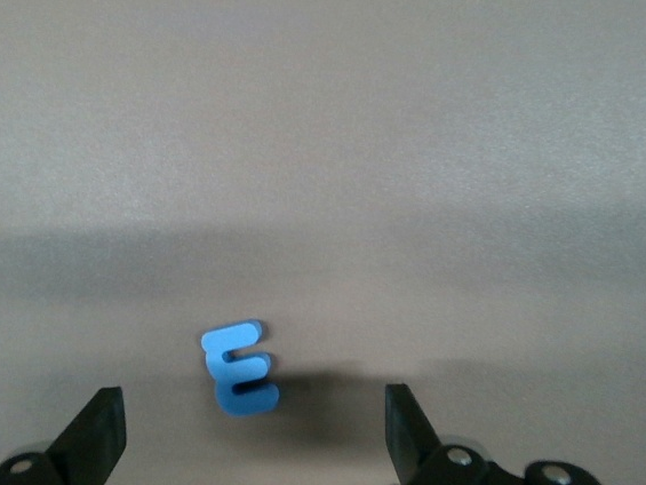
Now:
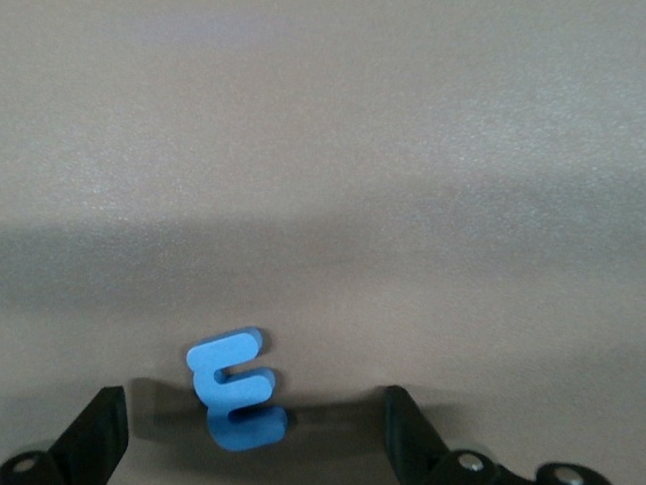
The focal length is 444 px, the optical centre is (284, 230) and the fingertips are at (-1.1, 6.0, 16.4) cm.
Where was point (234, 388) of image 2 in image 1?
[237, 367]
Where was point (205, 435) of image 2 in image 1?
[212, 403]
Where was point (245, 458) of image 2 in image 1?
[244, 423]
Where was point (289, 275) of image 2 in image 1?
[287, 279]
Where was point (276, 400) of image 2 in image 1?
[270, 377]
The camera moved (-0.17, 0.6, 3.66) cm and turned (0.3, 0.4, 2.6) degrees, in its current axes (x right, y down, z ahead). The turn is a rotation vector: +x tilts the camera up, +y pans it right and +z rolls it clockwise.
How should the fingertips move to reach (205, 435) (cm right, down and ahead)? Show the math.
Match in image 1: (212, 403)
Lens distortion: small
Corrected for the turn = (212, 403) rotated by (-0.3, -0.4, -2.6) degrees = (217, 409)
Parallax in y = 409 - 435 = -26 px
Pixels from centre = 409 - 230 = 179 px
Depth = (focal length × move down - pixels from centre × move ahead) / parallax = (444 × 0.6 - 179 × 3.66) / (-26) = (266.4 - 655.14) / (-26) = -388.74 / (-26) = 15.0 cm
Right of the camera = (x - centre x) × depth / focal length = (205 - 284) × 15.0 / 444 = -2.7 cm
Down from the camera = (y - centre y) × depth / focal length = (435 - 230) × 15.0 / 444 = 6.9 cm
Offset = (right, down, depth) - fingertips = (-2.7, 6.9, 15.0) - (-1.1, 6.0, 16.4) = (-1.6, 0.9, -1.4) cm
If I closed now, would that point be between the fingertips? yes
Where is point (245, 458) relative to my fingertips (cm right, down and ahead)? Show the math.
Match in image 1: (244, 423)
Lens distortion: small
Corrected for the turn = (244, 423) rotated by (-0.3, -0.4, -2.6) degrees = (250, 428)
Parallax in y = 428 - 458 = -30 px
Pixels from centre = 428 - 230 = 198 px
Depth = (focal length × move down - pixels from centre × move ahead) / parallax = (444 × 0.6 - 198 × 3.66) / (-30) = (266.4 - 724.68) / (-30) = -458.28 / (-30) = 15.3 cm
Right of the camera = (x - centre x) × depth / focal length = (245 - 284) × 15.3 / 444 = -1.3 cm
Down from the camera = (y - centre y) × depth / focal length = (458 - 230) × 15.3 / 444 = 7.9 cm
Offset = (right, down, depth) - fingertips = (-1.3, 7.9, 15.3) - (-1.1, 6.0, 16.4) = (-0.2, 1.9, -1.1) cm
If I closed now, would that point be between the fingertips? maybe
